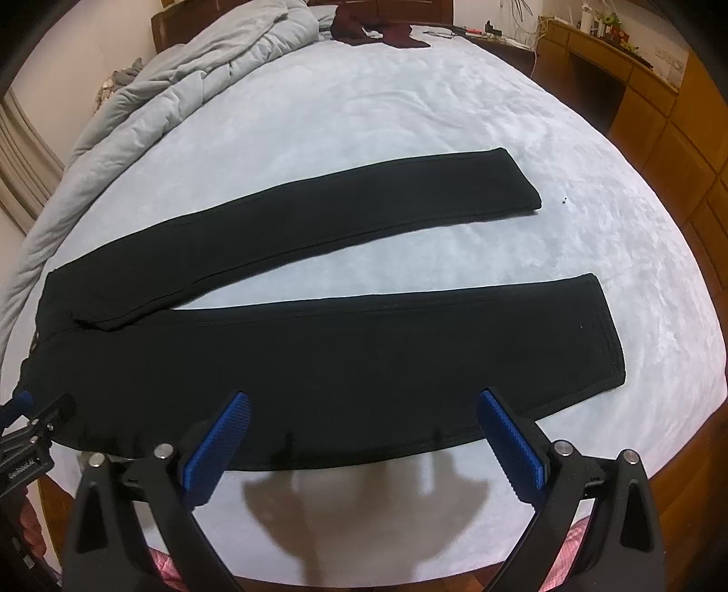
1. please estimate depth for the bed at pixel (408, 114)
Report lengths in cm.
Roughly 40.1 cm from the viewpoint.
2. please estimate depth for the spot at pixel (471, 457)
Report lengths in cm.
Roughly 17.5 cm from the viewpoint.
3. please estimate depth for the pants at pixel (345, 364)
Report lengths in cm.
Roughly 21.1 cm from the viewpoint.
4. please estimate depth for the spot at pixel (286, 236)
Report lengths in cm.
Roughly 27.3 cm from the viewpoint.
